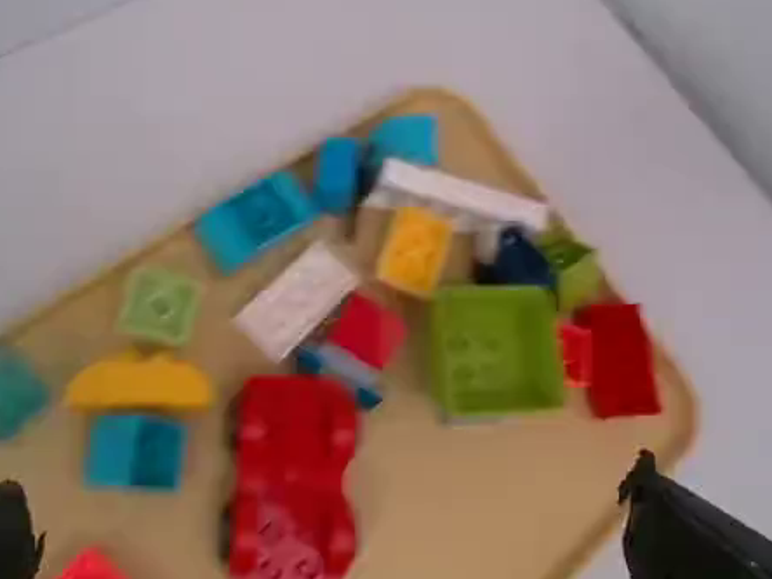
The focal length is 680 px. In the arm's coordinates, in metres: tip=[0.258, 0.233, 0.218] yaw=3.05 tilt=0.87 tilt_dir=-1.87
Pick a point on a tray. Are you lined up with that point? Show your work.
Tray: pixel (463, 517)
Going straight down, the gripper lands at: (203, 535)
Error right in the picture ≈ 0.133 m
Error up in the picture ≈ 0.008 m
Picture right, in the arm's axes = (cos(yaw), sin(yaw)) = (cos(3.05), sin(3.05)) = (-0.996, 0.091)
Picture up, in the arm's axes = (-sin(yaw), cos(yaw)) = (-0.091, -0.996)
Move = error right · picture right + error up · picture up = 0.133 · (-0.996, 0.091) + 0.008 · (-0.091, -0.996) = (-0.133, 0.004) m
Target = tip + move = (0.258, 0.233) + (-0.133, 0.004) = (0.125, 0.237) m
Length of the move = √((-0.133)² + 0.004²) = 0.133 m
Lined up (within 0.02 m)? 0.133 ≥ 0.02, so no
